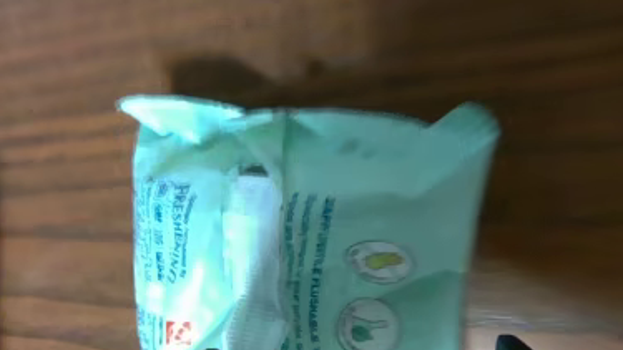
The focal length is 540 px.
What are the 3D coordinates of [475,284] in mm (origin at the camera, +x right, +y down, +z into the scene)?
(38, 25, 120)

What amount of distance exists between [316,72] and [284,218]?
0.136ft

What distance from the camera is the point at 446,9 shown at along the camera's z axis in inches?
4.67

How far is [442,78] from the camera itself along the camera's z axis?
0.392 ft

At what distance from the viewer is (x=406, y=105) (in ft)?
0.402

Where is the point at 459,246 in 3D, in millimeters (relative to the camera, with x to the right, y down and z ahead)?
(31, 15, 109)

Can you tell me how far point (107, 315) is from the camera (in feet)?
0.495

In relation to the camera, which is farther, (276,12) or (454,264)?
(276,12)

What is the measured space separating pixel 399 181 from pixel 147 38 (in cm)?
7.7

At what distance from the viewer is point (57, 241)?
15.4 cm

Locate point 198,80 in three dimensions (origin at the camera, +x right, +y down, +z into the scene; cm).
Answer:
(-2.8, -2.4, 13.8)

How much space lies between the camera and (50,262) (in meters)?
0.155

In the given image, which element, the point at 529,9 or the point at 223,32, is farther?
the point at 223,32

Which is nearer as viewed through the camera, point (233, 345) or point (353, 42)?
point (233, 345)

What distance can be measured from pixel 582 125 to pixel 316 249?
0.205ft

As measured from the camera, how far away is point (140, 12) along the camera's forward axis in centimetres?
14.2

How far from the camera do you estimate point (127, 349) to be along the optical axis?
5.89 inches

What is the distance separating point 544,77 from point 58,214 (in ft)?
0.428

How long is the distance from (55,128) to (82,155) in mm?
11

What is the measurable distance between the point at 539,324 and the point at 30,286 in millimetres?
138

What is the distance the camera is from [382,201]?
10.7cm
